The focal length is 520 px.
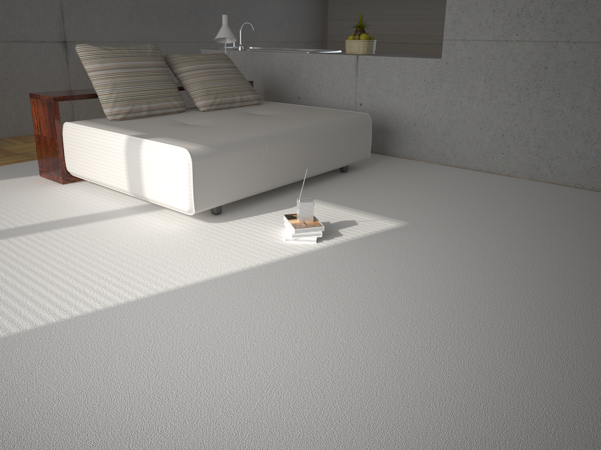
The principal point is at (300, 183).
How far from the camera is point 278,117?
450 cm

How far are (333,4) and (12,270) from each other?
884 cm

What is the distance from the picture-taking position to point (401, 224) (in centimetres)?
347

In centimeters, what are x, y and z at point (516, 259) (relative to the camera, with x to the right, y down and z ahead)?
(123, 43, 294)

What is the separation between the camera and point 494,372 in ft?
6.36

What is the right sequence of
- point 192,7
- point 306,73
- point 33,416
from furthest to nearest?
1. point 192,7
2. point 306,73
3. point 33,416

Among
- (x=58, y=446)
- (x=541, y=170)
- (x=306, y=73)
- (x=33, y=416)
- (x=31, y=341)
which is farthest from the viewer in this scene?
(x=306, y=73)

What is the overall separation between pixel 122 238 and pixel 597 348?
8.35ft

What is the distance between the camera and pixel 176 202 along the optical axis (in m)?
3.37

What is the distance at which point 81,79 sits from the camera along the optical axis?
6.70 metres

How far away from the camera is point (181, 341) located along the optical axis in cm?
211

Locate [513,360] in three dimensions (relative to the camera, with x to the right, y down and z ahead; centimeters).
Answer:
(83, 69, 202)

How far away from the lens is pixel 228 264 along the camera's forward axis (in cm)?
282

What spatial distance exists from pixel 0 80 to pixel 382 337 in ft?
18.6

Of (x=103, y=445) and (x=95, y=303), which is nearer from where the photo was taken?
(x=103, y=445)

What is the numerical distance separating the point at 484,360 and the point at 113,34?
6.44 meters

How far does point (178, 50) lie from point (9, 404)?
6677 millimetres

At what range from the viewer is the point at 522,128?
4565 millimetres

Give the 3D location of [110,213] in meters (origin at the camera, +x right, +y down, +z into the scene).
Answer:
(-1.31, 0.21, 3.59)

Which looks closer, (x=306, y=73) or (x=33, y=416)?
(x=33, y=416)

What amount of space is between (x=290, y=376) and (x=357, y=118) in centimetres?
309

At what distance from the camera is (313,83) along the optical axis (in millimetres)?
5905
